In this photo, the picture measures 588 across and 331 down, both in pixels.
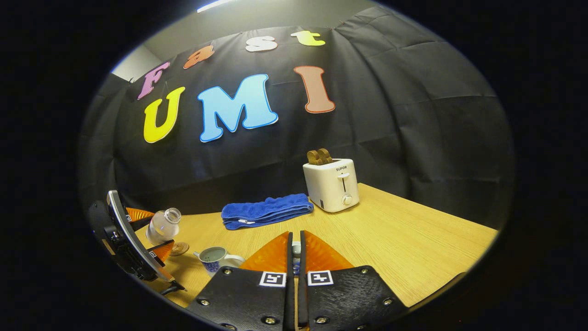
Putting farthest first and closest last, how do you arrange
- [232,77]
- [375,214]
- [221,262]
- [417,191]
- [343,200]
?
[232,77] → [417,191] → [343,200] → [375,214] → [221,262]

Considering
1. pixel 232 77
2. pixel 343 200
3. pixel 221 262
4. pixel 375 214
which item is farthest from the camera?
pixel 232 77

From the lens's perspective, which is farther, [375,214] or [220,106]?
[220,106]

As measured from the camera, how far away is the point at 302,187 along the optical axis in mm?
687

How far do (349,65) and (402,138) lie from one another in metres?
0.58

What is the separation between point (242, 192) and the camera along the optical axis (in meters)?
0.65

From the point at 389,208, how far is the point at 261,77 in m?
0.84

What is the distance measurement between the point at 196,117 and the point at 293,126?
1.622ft

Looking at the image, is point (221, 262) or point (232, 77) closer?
point (221, 262)

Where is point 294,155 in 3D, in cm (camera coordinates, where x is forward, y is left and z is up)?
(66.7, 0.0, 7.5)

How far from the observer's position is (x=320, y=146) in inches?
27.01

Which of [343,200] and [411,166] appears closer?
[343,200]

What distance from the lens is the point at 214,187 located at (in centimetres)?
62.3

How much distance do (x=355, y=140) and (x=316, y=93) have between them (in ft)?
1.13

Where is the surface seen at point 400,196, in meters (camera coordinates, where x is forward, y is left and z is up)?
(0.615, -0.552, -0.159)

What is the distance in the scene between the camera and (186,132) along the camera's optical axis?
57.2cm

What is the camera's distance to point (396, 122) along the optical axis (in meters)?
0.56

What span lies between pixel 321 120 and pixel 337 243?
2.004ft

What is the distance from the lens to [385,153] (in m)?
0.64

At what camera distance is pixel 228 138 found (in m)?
0.61

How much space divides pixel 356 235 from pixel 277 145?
20.18 inches

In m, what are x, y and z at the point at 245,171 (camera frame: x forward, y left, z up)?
(0.636, 0.218, -0.010)

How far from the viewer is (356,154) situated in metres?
0.71
